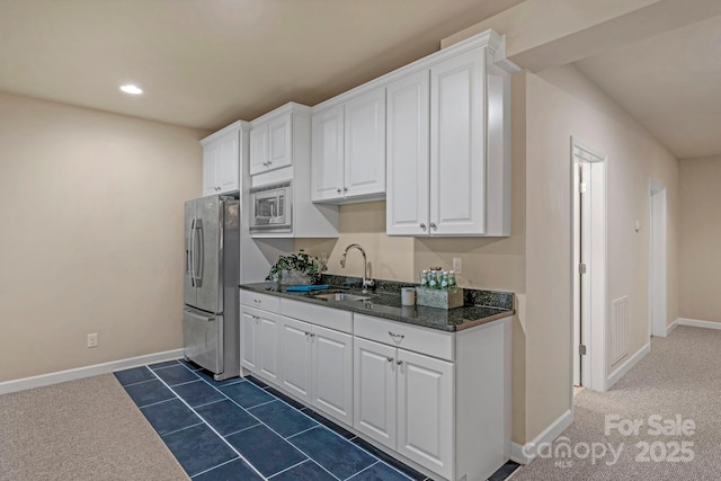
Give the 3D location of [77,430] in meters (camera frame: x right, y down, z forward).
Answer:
(-2.00, 1.34, 2.81)

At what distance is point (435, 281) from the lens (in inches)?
101

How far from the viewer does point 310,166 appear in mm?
3586

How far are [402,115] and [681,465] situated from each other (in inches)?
109

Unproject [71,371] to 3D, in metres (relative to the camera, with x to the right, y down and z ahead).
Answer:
(-2.79, 1.26, 3.85)

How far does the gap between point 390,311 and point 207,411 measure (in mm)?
1756

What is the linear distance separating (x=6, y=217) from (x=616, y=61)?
5216mm

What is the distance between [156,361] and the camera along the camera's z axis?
4.34 m

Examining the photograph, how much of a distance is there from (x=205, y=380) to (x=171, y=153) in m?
2.49

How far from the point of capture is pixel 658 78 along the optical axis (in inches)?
129

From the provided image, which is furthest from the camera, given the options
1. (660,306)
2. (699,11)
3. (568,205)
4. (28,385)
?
(660,306)

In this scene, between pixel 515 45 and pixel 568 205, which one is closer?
pixel 515 45

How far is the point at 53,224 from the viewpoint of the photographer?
12.4 ft

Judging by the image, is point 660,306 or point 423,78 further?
point 660,306

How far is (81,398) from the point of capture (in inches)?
133

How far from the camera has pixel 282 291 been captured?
342 centimetres

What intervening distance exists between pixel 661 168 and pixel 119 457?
6648 mm

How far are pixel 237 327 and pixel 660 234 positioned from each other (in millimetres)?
5753

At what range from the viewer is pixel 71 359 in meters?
3.87

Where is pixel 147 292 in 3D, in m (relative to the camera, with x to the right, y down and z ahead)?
(-2.31, 0.56, 4.32)

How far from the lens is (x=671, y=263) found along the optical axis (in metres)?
5.94

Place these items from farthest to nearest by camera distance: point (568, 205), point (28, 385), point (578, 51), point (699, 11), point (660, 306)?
point (660, 306)
point (28, 385)
point (568, 205)
point (578, 51)
point (699, 11)

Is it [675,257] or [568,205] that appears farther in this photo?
[675,257]
